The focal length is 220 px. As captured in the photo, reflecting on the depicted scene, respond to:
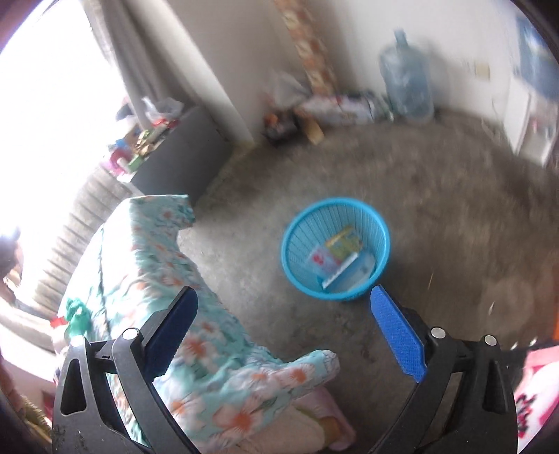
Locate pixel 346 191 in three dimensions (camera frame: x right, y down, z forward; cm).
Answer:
(23.6, -15.0, 80.8)

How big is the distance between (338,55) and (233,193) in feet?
3.440

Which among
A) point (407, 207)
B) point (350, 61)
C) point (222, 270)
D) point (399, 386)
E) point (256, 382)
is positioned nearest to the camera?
point (256, 382)

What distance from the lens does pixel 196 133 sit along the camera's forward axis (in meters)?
1.031

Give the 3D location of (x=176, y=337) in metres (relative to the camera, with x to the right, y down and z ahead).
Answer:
(-0.050, 0.050, 0.081)

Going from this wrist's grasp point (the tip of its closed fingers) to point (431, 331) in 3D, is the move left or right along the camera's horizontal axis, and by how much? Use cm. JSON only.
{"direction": "right", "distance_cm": 5.5}

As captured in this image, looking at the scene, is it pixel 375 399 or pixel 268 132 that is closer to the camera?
pixel 375 399

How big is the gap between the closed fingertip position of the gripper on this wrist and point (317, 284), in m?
0.486

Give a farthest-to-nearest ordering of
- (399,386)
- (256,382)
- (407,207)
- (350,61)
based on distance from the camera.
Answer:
(350,61), (407,207), (399,386), (256,382)

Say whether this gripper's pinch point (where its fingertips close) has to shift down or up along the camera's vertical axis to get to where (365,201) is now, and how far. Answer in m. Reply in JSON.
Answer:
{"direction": "up", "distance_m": 0.142}

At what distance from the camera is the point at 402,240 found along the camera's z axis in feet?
2.059

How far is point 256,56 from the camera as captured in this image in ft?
3.173

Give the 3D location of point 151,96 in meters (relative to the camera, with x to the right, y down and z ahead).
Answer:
(-0.768, -0.761, 0.871)

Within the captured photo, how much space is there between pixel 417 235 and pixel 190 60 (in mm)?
1347

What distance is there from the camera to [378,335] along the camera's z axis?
20.41 inches

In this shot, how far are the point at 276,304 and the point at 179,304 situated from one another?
0.630 m

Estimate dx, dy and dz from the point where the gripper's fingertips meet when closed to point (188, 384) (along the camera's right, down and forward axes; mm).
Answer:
(-104, 128, 38)

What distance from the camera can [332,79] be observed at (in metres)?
1.006

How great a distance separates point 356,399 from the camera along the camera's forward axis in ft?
1.448

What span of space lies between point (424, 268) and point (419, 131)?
704mm

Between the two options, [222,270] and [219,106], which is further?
[219,106]

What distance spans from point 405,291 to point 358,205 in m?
0.302

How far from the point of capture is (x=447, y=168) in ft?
2.227

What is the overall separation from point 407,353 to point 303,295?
62.5 cm

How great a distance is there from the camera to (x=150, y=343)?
6.2cm

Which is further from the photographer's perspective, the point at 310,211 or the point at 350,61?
the point at 350,61

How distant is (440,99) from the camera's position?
817 millimetres
